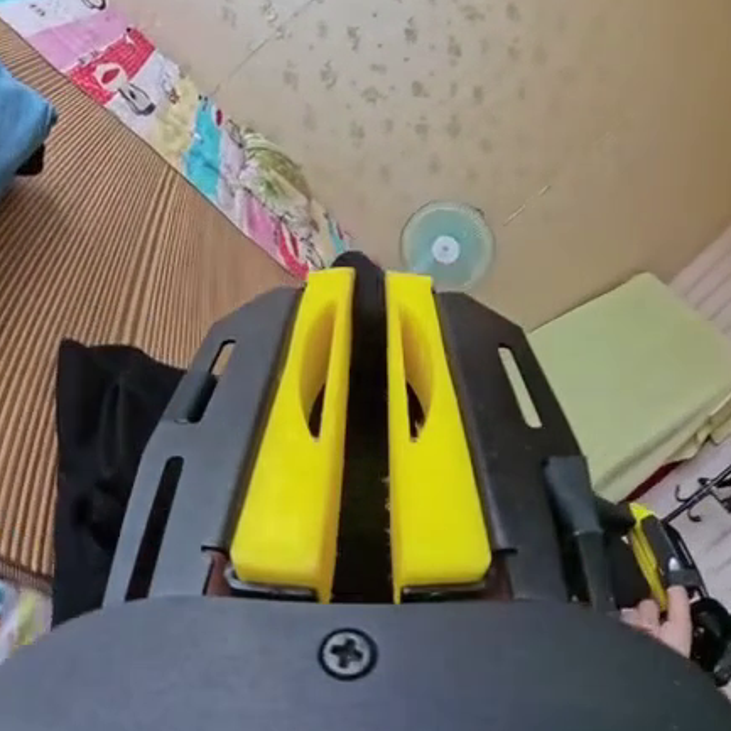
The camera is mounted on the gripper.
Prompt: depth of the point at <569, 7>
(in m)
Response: 1.58 meters

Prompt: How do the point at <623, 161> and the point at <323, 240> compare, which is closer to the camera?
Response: the point at <323, 240>

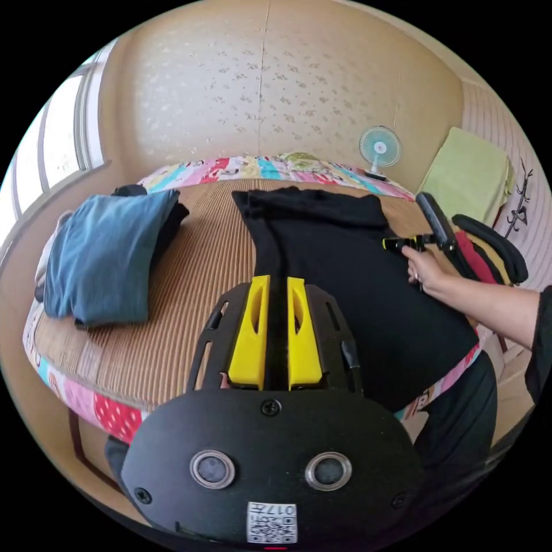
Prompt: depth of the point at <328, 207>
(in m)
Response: 0.49 meters

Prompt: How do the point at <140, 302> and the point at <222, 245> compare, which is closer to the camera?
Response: the point at <140, 302>

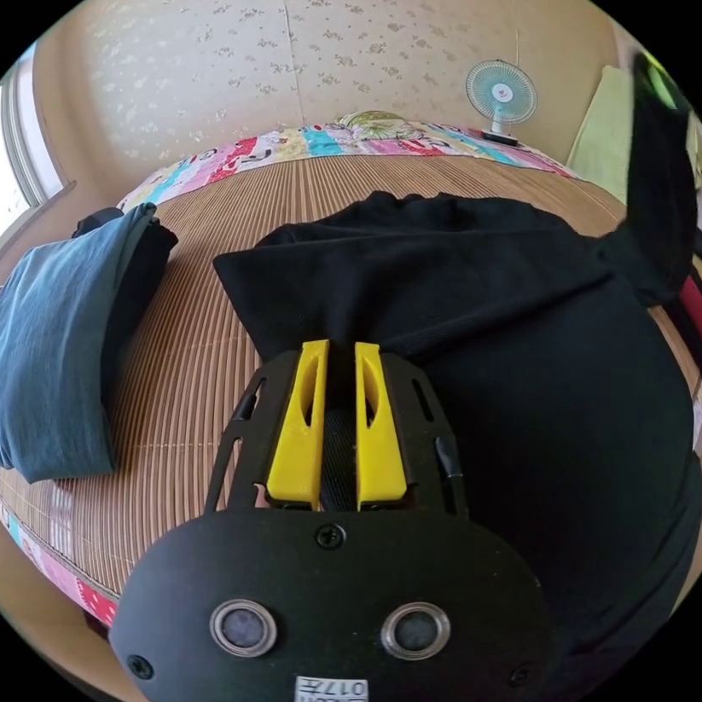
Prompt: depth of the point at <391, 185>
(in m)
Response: 0.43 meters

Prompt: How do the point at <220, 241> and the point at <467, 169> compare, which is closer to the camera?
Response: the point at <220, 241>

